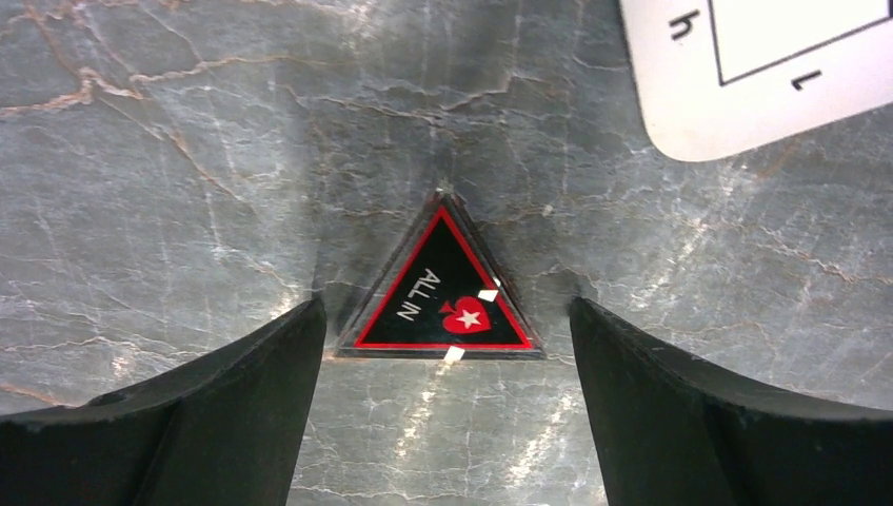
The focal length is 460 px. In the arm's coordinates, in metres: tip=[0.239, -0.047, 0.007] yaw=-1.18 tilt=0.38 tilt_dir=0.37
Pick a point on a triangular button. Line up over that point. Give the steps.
Triangular button: pixel (438, 305)
Going straight down, the gripper lands at: (447, 311)
Offset right in the image: about -0.003 m
Offset up in the image: about 0.006 m
Image right, in the arm's axes = (cos(yaw), sin(yaw)) = (cos(-1.18), sin(-1.18)) = (0.381, -0.925)
Image up, in the arm's axes = (-sin(yaw), cos(yaw)) = (0.925, 0.381)
Move = offset right * image right + offset up * image up = -0.003 * (0.381, -0.925) + 0.006 * (0.925, 0.381) = (0.004, 0.005) m
Target = tip + move = (0.239, -0.047) + (0.004, 0.005) = (0.243, -0.042) m
Distance to move = sqrt(0.004^2 + 0.005^2) = 0.006 m
Lined up already (within 0.02 m)? 0.006 < 0.02, so yes
